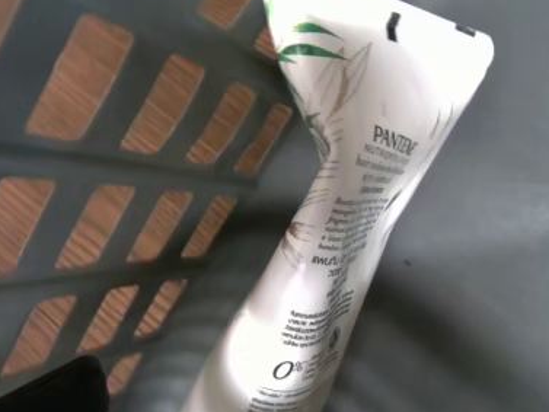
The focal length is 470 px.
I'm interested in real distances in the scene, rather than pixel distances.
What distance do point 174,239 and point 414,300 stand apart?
8.4 cm

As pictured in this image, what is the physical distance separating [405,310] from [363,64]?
0.090m

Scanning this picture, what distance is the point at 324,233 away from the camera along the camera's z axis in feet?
0.396

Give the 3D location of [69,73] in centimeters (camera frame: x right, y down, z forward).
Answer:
(-3.7, -2.5, 9.4)

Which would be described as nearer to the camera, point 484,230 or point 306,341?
point 306,341

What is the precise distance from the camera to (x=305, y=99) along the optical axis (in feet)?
0.383

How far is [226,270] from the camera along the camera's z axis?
18.4 cm

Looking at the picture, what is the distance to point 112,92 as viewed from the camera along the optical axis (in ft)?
0.343

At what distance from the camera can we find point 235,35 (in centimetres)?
11.9

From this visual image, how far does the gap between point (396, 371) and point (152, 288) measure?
91mm

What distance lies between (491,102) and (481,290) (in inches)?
2.51

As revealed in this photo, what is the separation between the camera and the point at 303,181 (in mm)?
174

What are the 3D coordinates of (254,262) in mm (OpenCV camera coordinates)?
(-7, 22, 182)

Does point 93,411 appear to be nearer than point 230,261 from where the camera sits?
Yes

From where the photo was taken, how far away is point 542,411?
0.145 metres

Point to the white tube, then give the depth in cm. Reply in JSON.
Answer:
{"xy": [344, 230], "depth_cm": 12.2}

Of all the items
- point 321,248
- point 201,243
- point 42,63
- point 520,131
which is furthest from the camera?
point 201,243

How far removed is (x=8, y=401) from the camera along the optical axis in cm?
7.9
